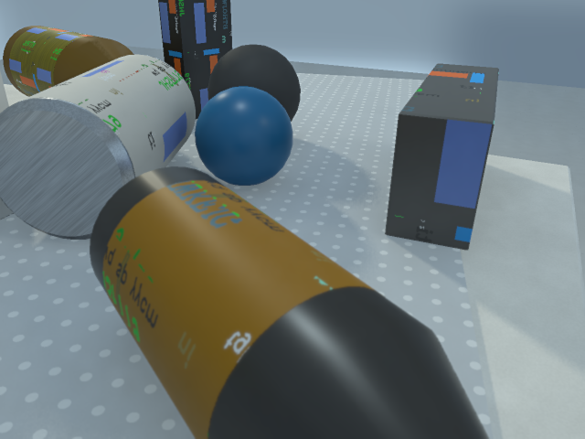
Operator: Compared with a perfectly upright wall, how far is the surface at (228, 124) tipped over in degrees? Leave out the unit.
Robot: 28
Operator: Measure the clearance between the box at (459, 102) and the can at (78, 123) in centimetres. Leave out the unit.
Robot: 11.3
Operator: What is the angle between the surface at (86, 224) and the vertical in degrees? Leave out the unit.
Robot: 0
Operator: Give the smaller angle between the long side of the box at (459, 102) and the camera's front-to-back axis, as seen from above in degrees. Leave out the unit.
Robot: 21
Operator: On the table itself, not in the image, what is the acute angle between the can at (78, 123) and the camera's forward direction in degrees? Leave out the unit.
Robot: 3
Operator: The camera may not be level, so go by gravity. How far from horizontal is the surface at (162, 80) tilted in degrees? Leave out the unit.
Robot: 44
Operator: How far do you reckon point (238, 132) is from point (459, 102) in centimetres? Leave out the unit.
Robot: 10.9
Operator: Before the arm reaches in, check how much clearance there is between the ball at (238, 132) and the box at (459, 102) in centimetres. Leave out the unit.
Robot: 6.3
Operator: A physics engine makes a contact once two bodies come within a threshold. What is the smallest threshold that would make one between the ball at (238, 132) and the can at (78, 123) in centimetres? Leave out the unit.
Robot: 0.9
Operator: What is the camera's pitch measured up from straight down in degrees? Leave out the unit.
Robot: 63
